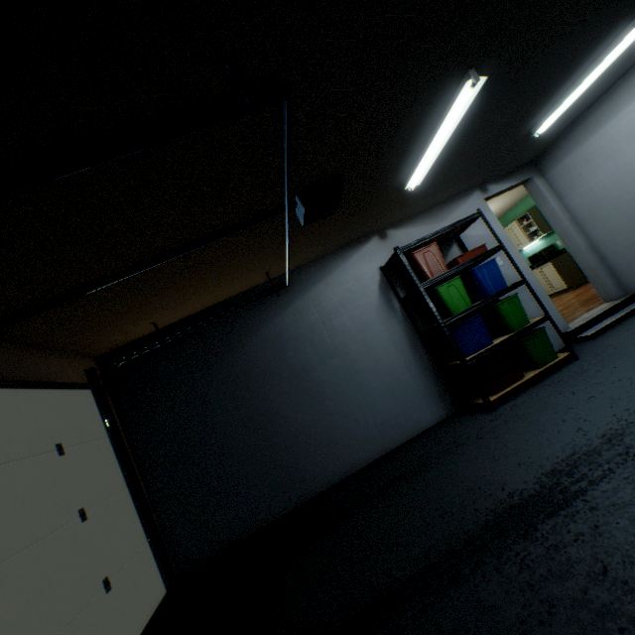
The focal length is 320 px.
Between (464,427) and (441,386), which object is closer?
(464,427)

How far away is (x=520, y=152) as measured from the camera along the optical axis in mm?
4117

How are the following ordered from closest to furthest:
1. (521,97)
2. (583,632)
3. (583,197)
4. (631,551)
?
(583,632) → (631,551) → (521,97) → (583,197)

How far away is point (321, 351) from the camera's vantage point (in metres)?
3.85

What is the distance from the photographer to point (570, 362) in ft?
11.4

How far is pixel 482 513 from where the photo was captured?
1838 millimetres

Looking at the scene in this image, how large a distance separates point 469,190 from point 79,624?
229 inches

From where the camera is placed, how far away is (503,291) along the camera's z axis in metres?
3.56

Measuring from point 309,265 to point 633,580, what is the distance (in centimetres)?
358

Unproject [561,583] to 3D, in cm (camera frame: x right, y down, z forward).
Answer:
(94, 103, 123)

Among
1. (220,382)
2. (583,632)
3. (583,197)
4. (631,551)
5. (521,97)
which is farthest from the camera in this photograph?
(583,197)

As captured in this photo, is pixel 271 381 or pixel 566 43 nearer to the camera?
pixel 566 43

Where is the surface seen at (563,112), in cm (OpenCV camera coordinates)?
(260, -217, 336)

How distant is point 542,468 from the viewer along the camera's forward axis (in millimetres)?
1956

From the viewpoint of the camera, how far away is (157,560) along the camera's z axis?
2.95 metres

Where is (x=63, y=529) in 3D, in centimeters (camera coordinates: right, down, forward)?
(-172, 144, 216)

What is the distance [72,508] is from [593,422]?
372cm

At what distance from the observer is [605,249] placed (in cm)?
438

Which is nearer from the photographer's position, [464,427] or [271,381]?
[464,427]

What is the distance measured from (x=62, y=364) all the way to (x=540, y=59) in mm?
4792

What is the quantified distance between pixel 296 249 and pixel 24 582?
316cm

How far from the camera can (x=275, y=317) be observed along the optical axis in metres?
3.89

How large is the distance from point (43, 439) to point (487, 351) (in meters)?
4.01
